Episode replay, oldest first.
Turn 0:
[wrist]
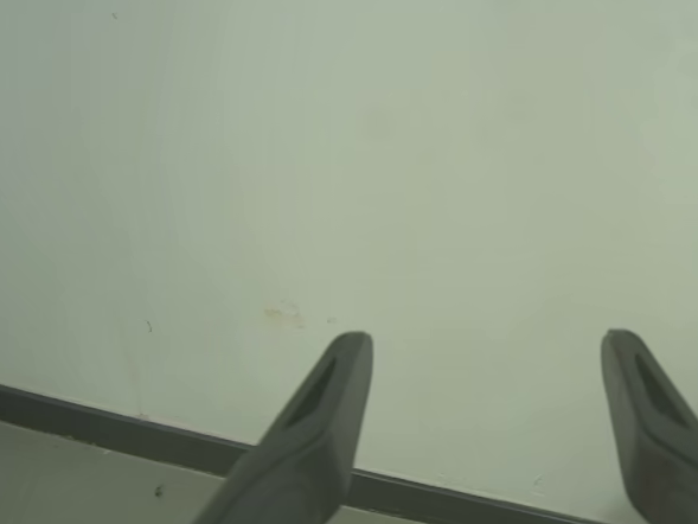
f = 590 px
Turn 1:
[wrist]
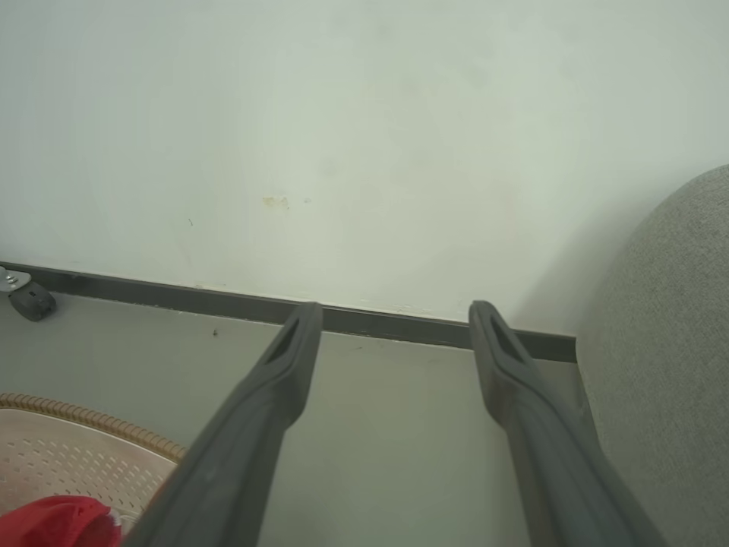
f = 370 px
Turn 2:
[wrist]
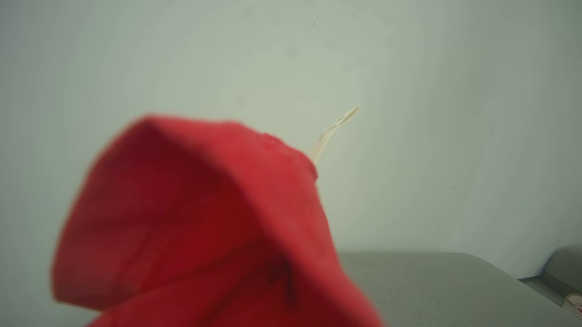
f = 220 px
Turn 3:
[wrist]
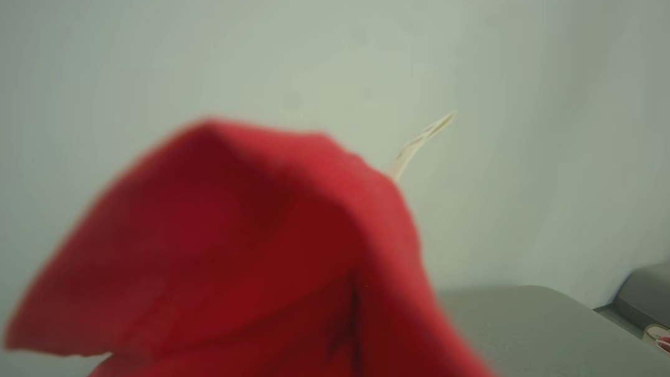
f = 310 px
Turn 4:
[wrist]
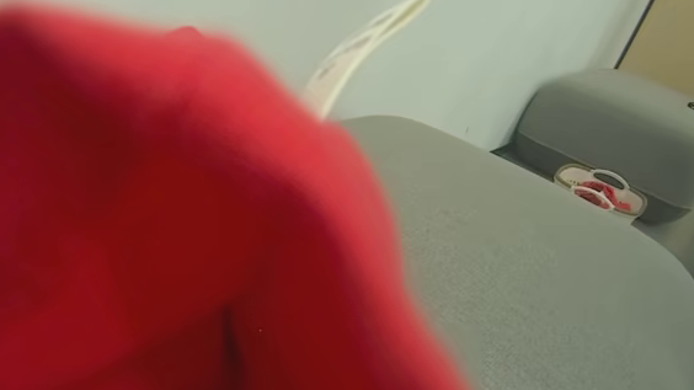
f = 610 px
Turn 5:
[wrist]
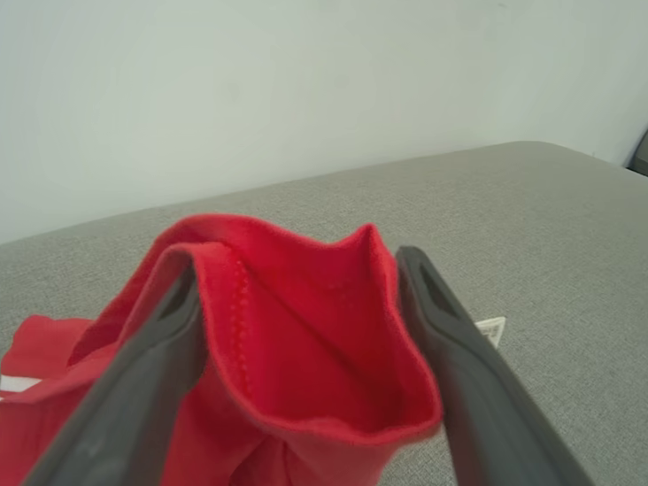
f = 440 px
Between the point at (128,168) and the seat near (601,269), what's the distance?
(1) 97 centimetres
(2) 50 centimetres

2

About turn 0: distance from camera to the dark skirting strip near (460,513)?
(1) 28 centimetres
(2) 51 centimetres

2

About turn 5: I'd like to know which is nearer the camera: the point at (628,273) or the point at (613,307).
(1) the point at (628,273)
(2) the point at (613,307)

2

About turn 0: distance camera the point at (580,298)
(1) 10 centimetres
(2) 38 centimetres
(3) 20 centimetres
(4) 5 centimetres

2

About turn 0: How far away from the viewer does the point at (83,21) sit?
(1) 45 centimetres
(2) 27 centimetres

1

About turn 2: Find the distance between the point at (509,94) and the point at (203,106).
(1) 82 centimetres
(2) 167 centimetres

1

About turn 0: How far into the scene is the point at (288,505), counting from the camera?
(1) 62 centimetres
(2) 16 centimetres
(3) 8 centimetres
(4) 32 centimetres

3

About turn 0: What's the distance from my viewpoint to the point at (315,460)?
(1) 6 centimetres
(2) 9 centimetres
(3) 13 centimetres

2

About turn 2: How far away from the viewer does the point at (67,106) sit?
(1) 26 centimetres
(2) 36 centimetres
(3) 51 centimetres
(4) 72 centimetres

2

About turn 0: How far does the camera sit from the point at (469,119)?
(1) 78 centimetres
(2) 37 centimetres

2

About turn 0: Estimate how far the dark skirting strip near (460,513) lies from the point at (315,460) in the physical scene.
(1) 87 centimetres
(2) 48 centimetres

2

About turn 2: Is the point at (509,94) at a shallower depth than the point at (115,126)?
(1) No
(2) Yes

1

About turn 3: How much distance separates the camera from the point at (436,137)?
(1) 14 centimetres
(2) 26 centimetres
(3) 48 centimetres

3

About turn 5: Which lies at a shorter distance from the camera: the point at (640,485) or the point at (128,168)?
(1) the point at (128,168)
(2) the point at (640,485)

2

